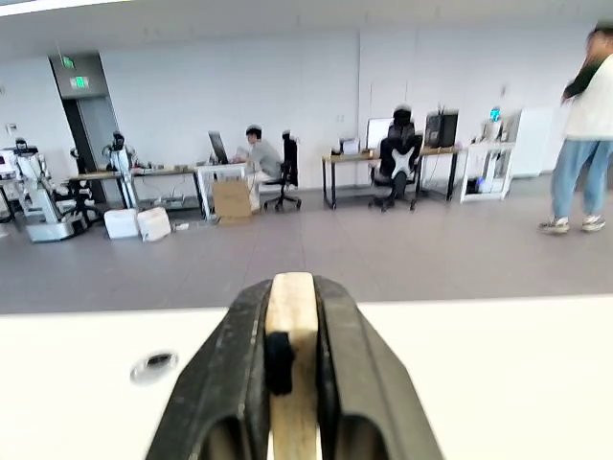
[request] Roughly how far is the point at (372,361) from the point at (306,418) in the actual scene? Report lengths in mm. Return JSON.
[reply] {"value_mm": 28}
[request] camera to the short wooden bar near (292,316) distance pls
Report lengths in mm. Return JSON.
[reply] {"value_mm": 73}
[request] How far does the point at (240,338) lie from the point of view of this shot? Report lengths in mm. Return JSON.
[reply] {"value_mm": 68}
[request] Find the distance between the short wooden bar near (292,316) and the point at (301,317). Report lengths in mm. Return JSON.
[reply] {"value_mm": 2}
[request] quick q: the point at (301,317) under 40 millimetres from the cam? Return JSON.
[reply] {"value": false}
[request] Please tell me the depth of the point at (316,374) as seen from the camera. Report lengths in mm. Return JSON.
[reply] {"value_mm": 71}
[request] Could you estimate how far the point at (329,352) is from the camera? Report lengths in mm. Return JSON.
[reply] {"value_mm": 63}
